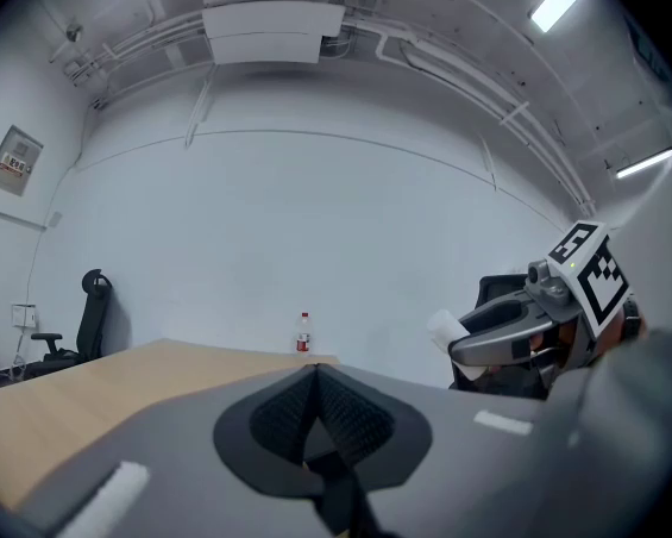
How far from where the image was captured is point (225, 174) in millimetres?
919

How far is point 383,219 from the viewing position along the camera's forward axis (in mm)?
1080

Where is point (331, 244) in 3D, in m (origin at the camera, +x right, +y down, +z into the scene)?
(-0.026, -0.136, 0.989)

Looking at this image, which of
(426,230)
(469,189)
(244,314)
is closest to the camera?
(244,314)

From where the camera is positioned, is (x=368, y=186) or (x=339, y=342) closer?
(x=339, y=342)

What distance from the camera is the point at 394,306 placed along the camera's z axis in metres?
1.016

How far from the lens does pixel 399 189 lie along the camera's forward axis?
114.2 centimetres

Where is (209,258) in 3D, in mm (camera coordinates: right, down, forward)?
(-681, -62, 840)

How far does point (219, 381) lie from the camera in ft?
1.563

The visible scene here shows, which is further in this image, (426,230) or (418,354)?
(426,230)

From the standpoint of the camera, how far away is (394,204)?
111.5 cm

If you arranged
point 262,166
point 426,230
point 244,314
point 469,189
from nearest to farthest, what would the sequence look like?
point 244,314, point 262,166, point 426,230, point 469,189

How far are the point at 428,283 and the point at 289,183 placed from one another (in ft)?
3.451

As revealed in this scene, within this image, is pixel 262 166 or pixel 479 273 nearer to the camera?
pixel 262 166

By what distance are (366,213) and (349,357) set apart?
839 millimetres

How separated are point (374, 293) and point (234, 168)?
1134 millimetres

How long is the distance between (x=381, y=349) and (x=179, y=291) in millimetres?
1195

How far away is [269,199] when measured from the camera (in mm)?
953

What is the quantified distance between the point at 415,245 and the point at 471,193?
0.868 meters

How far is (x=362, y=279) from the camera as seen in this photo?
997mm

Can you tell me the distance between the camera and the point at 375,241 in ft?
3.434

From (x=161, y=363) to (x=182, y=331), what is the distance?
33.0cm

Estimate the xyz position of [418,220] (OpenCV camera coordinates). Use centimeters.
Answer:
(54.5, -32.1, 113.6)
